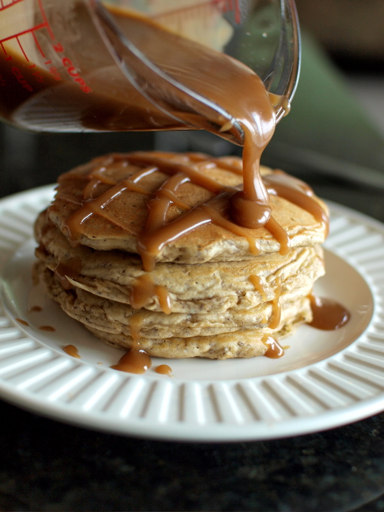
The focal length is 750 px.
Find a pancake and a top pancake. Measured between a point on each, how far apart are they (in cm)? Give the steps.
Pancake: pixel (178, 254), depth ≈ 28.9 cm
Top pancake: pixel (127, 207), depth ≈ 30.9 cm
Offset in the image plane ≈ 2.9 cm
Depth offset = 30.9 - 28.9 = 2.0 cm
Distance = √(offset in the image plane² + depth offset²) = √(2.9² + 2.0²) = 3.5 cm
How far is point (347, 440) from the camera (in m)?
0.274
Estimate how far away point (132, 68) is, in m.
0.260
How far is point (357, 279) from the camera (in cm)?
37.1
